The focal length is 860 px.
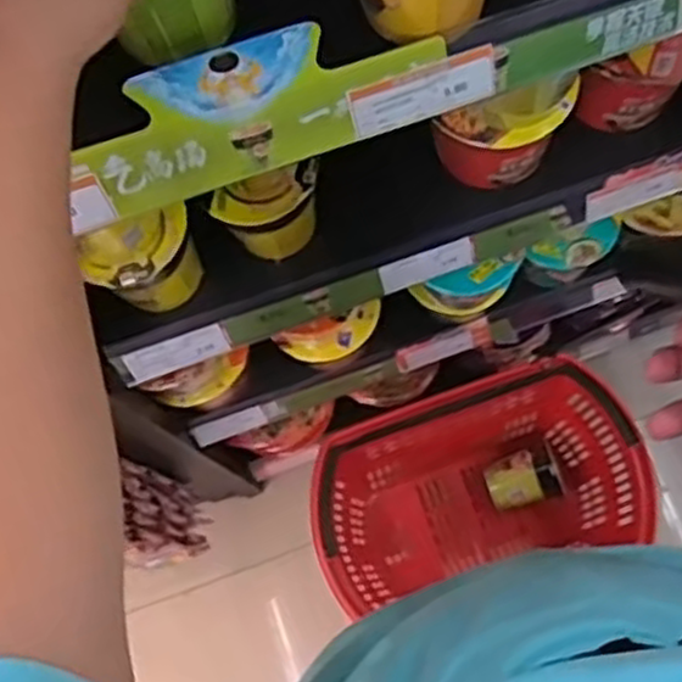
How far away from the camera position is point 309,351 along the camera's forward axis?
1.021 m

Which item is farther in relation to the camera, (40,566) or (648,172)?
(648,172)

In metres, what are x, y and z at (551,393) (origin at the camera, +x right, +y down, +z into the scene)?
(0.319, 0.080, 1.272)

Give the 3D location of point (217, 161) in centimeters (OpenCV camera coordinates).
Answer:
(-7.4, -10.9, 52.7)

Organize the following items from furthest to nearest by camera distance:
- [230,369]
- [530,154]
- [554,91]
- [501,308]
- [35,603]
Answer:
[501,308], [230,369], [530,154], [554,91], [35,603]

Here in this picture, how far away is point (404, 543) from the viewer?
1.485m

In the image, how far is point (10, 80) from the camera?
341 mm

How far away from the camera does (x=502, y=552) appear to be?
1.482 metres

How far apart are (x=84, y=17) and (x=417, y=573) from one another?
125.2 cm

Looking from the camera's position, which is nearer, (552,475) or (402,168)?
(402,168)

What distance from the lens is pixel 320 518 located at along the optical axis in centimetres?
119.6

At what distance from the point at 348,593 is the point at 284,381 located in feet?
1.059

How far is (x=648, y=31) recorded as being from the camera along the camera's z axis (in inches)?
21.00

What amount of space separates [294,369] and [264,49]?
0.638m

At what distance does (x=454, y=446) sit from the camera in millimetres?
1369

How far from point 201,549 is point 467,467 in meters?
0.513

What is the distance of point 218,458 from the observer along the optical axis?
133.3 cm

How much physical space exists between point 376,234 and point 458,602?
43.3 cm

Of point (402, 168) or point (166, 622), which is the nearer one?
point (402, 168)

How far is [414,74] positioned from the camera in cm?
51.4

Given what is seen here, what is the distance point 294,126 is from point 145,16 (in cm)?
10.2

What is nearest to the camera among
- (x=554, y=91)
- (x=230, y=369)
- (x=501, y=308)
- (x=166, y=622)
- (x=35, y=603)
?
(x=35, y=603)

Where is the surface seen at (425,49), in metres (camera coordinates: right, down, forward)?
(0.051, -0.174, 0.506)
